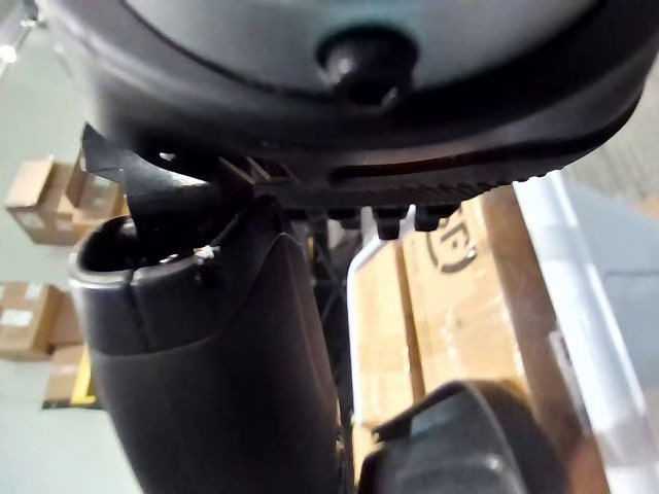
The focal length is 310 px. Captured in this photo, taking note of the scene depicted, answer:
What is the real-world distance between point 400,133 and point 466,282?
0.764ft

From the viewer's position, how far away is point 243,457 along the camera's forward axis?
67 millimetres

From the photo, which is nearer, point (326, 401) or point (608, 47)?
point (608, 47)

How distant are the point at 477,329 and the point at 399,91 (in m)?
0.24

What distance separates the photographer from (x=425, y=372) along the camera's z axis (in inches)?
12.11

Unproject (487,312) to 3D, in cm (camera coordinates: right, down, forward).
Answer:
(11.6, 4.6, 23.8)

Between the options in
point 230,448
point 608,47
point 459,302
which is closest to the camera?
point 608,47

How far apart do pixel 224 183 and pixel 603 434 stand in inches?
9.05

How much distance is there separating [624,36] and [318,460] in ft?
0.34

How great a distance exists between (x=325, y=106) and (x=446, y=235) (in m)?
0.25

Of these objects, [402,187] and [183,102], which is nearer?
[183,102]

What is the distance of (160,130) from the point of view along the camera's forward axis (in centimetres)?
5.2

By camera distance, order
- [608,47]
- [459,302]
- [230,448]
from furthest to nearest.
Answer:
[459,302]
[230,448]
[608,47]

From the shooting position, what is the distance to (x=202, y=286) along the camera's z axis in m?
0.06

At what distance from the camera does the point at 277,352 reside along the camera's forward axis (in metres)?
0.07

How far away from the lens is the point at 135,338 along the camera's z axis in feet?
0.18

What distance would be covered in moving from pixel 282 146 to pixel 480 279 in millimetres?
232

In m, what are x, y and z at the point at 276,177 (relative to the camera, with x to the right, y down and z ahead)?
(-0.012, -0.015, 0.064)

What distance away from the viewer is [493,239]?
236 mm

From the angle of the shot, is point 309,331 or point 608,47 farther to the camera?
point 309,331

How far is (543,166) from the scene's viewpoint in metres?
0.06

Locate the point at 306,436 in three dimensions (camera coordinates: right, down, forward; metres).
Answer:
(-0.007, 0.046, 0.078)

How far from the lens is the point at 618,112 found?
5.1cm
